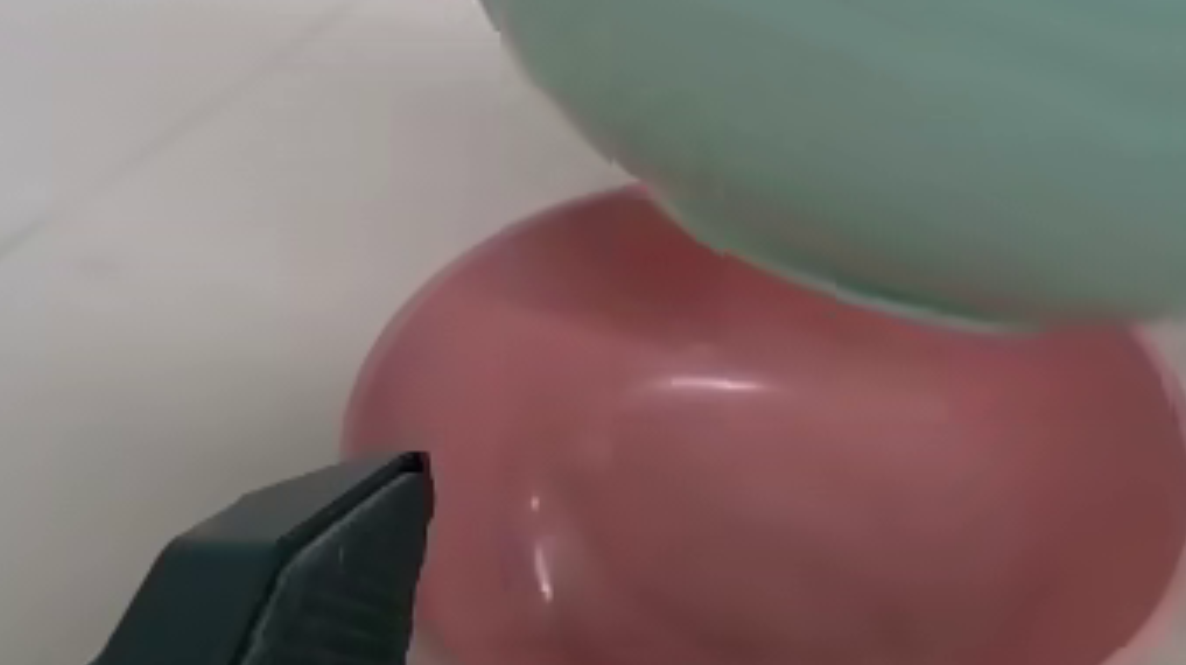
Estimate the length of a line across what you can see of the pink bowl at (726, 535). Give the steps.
Actual size ≈ 12.4 cm
Edges: (344, 427), (1142, 653)
Size in pixels = √((1142 - 344)² + (653 - 427)²) = 829 px
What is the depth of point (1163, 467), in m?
0.218
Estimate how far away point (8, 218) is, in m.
0.339
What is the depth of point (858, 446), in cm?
26.2
